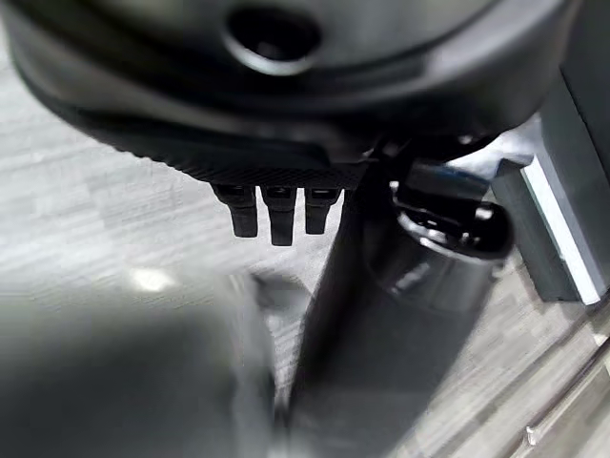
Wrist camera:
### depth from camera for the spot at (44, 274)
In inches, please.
about 20 in

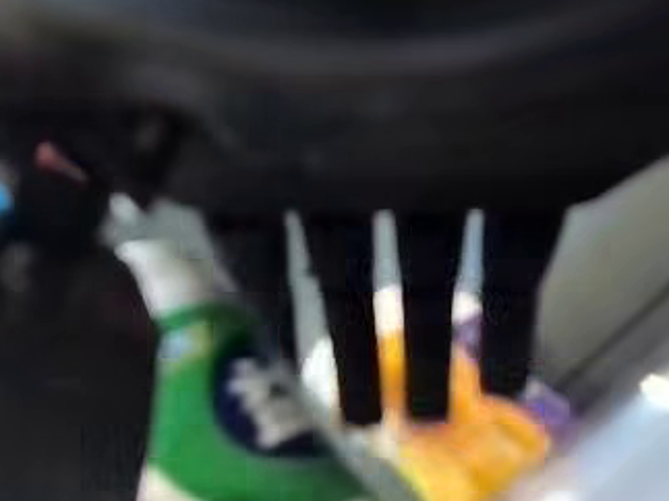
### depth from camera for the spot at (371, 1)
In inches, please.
about 2 in

